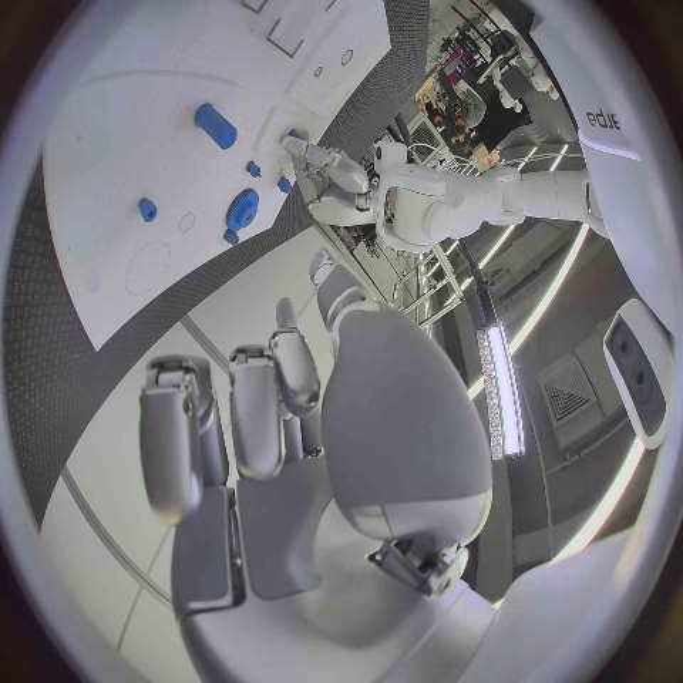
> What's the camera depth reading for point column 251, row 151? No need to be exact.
19 centimeters.
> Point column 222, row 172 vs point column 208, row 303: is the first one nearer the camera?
Yes
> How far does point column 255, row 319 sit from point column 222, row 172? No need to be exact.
Roughly 100 centimeters in a straight line.
